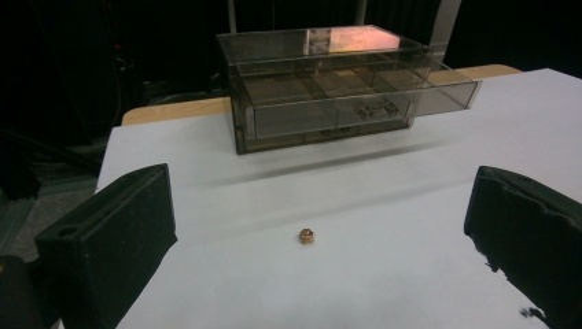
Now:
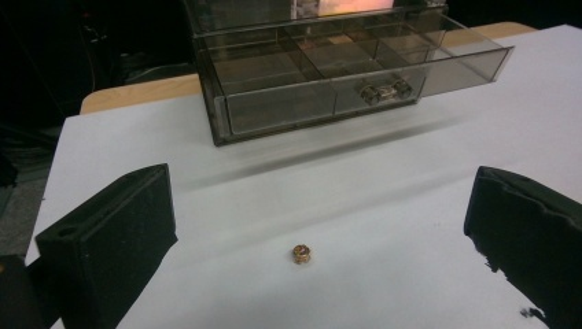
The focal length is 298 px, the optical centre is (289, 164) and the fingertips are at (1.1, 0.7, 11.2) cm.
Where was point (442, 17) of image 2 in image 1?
[429, 57]
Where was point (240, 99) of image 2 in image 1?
[265, 111]
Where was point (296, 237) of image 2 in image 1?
[302, 225]
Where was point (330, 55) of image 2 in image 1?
[335, 83]
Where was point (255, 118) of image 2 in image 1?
[275, 126]
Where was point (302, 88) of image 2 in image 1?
[312, 105]
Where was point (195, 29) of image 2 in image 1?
[230, 59]
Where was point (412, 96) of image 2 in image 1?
[399, 116]
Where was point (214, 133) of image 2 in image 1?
[238, 143]
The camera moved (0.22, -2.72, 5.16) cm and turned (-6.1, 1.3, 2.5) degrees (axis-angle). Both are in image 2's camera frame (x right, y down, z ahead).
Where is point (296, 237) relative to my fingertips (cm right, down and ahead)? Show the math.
Same point in image 1: (302, 225)
Lens distortion: small
With the camera's turn undone = (302, 225) rotated by (6.1, -1.3, -2.5) degrees = (297, 192)
Disparity in y = 192 - 237 = -45 px
Pixels from centre = 192 - 164 = 28 px
Depth = (focal length * move down - pixels from centre * move ahead) / disparity = (298 * (-2.72) - 28 * 5.16) / (-45) = (-810.56 - 144.48) / (-45) = -955.04 / (-45) = 21.2 cm
Right of the camera = (x - centre x) * depth / focal length = (296 - 289) * 21.2 / 298 = 0.5 cm
Down from the camera = (y - centre y) * depth / focal length = (237 - 164) * 21.2 / 298 = 5.2 cm
From the fingertips = (right, down, depth) - fingertips = (0.5, 5.2, 21.2) - (1.1, 0.7, 11.2) = (-0.6, 4.5, 10.0) cm
Would closing now pinch that exact spot? no
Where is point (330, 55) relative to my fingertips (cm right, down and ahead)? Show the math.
Same point in image 1: (335, 83)
Lens distortion: small
With the camera's turn undone = (335, 83) rotated by (6.1, -1.3, -2.5) degrees = (325, 46)
Disparity in y = 46 - 55 = -9 px, too small to triangulate
Depth ≈ 25.5 cm
Right of the camera = (x - centre x) * depth / focal length = (330 - 289) * 25.5 / 298 = 3.5 cm
Down from the camera = (y - centre y) * depth / focal length = (55 - 164) * 25.5 / 298 = -9.3 cm
From the fingertips = (right, down, depth) - fingertips = (3.5, -9.3, 25.5) - (1.1, 0.7, 11.2) = (2.4, -10.0, 14.3) cm
Would closing now pinch that exact spot? no
